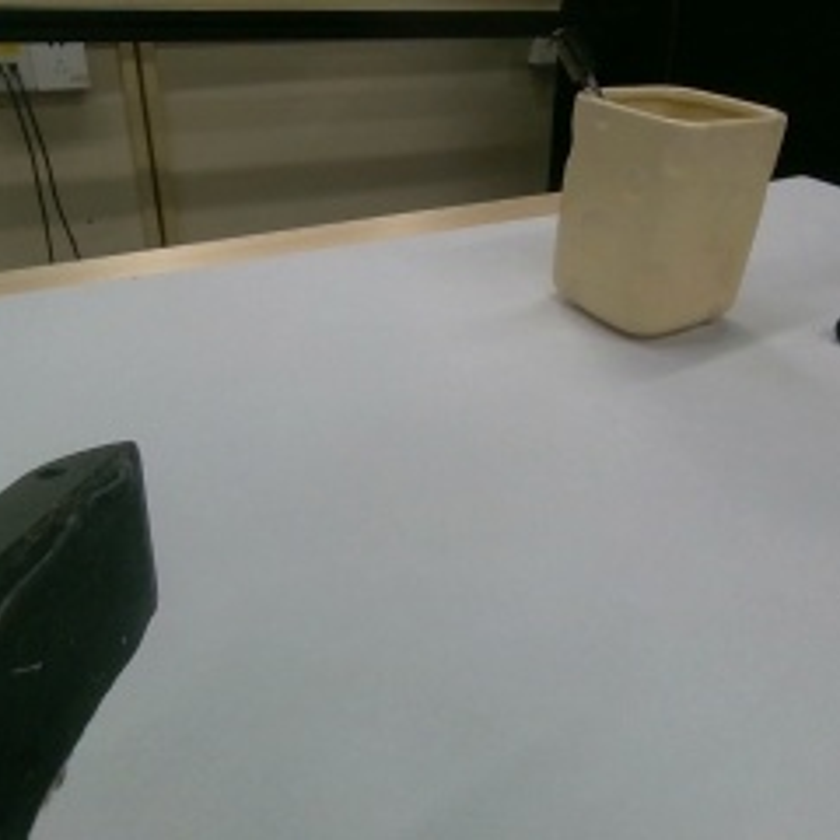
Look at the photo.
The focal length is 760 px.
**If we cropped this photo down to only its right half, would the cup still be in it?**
Yes

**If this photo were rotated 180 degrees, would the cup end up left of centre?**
Yes

